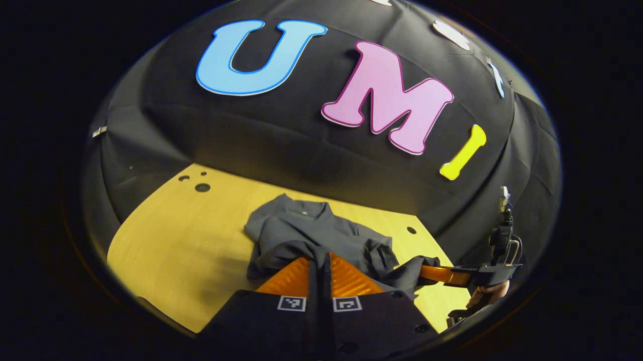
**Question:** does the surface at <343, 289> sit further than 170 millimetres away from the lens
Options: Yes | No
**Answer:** No

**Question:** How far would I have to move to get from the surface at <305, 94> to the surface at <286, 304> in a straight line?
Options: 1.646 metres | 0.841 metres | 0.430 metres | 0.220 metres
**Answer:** 0.430 metres

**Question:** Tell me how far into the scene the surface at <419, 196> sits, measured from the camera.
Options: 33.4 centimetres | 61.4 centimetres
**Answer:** 61.4 centimetres

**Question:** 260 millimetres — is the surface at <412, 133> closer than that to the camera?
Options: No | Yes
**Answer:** No

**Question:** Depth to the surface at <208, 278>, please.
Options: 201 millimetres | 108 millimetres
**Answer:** 201 millimetres

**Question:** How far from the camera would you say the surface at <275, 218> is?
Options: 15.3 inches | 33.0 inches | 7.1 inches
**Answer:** 15.3 inches

